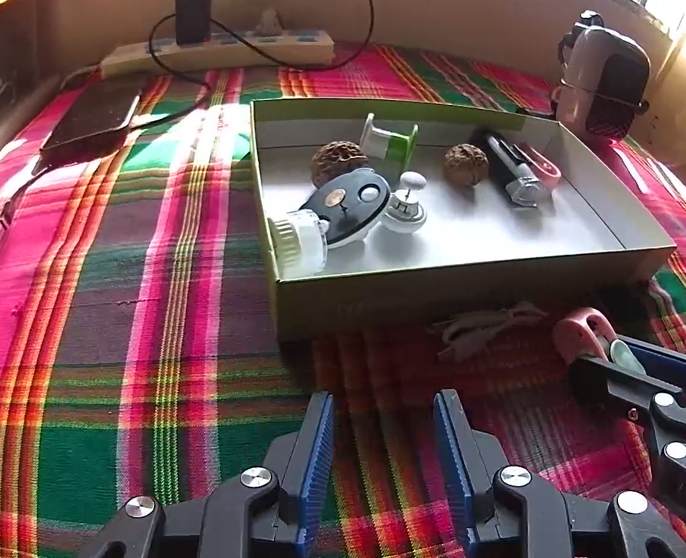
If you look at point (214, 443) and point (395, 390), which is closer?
point (214, 443)

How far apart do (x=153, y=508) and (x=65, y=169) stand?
24.6cm

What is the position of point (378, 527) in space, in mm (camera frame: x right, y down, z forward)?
(10, 79, 106)

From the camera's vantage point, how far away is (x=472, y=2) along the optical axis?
17.14 inches

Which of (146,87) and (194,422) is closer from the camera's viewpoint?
(194,422)

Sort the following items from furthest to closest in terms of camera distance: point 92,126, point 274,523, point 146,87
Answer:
1. point 146,87
2. point 92,126
3. point 274,523

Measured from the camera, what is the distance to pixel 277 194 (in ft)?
0.68

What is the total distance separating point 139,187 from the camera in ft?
0.68

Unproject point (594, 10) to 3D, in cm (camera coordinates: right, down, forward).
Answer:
(39.6, -45.7, 43.3)

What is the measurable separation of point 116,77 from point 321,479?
16.32 inches

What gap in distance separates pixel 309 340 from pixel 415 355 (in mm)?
42

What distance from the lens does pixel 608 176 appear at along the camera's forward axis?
22.8cm

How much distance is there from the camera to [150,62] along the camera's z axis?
1.069 feet

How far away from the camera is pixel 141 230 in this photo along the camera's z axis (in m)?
0.18

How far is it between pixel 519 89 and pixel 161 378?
0.52 m

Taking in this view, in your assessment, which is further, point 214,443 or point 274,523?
point 214,443

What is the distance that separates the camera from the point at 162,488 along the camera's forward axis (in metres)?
0.11

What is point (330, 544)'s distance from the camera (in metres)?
0.10

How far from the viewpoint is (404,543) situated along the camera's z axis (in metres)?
0.10

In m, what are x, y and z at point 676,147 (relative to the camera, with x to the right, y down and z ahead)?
(0.660, -0.283, 0.545)

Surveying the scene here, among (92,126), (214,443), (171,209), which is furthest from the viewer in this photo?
(92,126)

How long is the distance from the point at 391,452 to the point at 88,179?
23.4cm

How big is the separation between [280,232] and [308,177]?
8.3 centimetres
